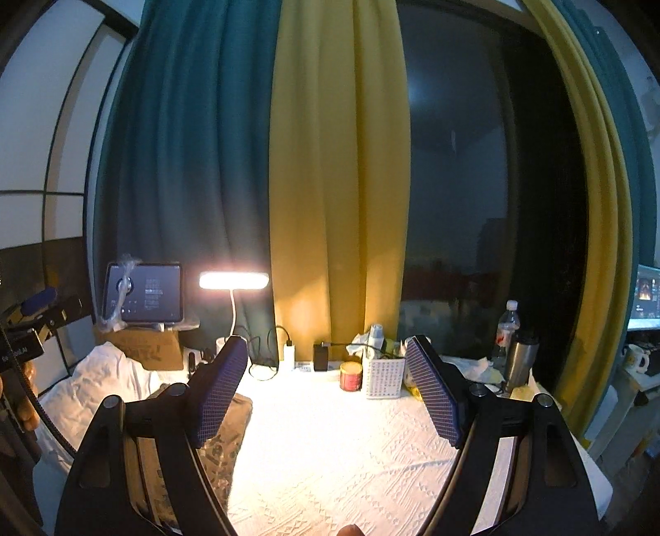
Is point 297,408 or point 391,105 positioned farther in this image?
point 297,408

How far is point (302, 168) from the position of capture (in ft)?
1.74

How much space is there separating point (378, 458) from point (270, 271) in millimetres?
495

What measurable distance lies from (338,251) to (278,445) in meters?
0.45

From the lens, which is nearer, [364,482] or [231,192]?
[364,482]

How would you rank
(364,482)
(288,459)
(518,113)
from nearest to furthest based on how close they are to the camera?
(364,482), (288,459), (518,113)

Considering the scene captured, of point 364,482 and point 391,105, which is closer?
point 364,482

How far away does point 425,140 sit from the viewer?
71.8 cm

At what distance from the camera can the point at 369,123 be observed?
499 millimetres

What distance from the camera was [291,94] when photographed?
495mm

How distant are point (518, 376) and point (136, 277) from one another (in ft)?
3.38

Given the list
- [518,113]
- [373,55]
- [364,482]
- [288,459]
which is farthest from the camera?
[518,113]

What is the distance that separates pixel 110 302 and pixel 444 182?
3.522 feet

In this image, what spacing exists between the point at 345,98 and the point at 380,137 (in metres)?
0.15

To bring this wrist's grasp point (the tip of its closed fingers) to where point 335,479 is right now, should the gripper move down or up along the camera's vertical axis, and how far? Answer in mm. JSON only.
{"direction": "down", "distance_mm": 313}

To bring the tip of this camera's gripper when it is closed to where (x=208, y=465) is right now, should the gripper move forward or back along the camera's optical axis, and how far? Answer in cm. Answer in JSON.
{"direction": "forward", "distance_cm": 17.2}

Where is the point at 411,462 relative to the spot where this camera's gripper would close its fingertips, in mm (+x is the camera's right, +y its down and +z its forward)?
(152, 311, 209)

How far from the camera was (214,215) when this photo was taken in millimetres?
556

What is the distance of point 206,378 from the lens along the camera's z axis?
0.08 meters

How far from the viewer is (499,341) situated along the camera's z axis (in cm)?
55.9

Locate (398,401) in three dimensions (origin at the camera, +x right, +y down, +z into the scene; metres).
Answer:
(0.172, 0.317, 0.532)

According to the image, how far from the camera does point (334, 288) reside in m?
0.64

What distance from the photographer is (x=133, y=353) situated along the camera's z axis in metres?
0.50

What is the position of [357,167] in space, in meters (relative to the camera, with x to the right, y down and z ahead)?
(0.077, -0.249, 0.587)

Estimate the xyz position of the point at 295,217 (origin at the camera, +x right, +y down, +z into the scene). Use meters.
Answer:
(-0.070, -0.117, 0.573)

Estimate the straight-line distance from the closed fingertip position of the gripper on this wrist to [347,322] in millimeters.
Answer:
549

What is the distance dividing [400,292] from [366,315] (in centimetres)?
10.5
